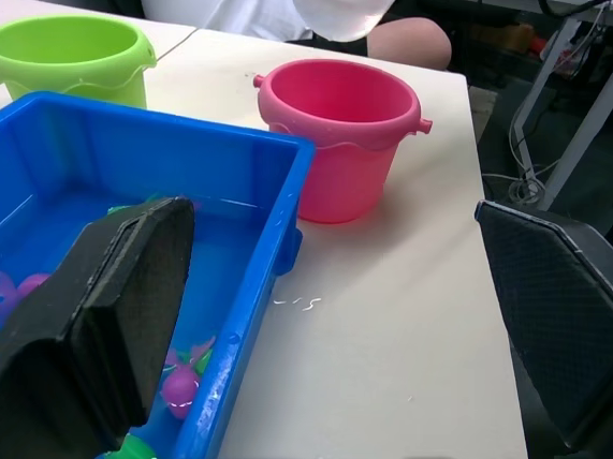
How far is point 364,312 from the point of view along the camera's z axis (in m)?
0.27

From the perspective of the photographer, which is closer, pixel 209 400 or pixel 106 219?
pixel 106 219

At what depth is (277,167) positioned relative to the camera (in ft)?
0.90

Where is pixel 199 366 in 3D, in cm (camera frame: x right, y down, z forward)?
(-5.3, 6.7, 20.5)

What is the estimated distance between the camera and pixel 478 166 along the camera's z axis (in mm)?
417

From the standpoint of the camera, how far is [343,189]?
0.971 feet

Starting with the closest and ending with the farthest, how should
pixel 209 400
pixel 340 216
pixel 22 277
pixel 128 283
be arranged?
pixel 128 283, pixel 209 400, pixel 22 277, pixel 340 216

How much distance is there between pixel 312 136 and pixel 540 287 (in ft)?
0.69

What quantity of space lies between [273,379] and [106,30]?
326 millimetres

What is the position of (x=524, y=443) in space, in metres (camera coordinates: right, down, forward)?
(0.114, 0.112, 0.213)

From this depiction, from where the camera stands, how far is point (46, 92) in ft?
0.91

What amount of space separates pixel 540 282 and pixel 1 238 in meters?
0.29

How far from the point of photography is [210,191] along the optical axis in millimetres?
292

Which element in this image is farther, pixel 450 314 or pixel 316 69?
pixel 316 69

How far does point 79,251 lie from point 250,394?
175 millimetres

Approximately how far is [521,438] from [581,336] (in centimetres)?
19.2

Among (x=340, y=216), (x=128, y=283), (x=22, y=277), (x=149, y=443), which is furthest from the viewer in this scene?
(x=340, y=216)

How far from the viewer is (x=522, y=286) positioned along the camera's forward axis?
79 millimetres

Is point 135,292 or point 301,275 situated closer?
point 135,292

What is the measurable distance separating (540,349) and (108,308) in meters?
0.07

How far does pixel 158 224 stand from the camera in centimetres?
7.3

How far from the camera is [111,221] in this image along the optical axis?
7.2 cm

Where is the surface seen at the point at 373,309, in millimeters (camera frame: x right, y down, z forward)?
(44, 53, 275)
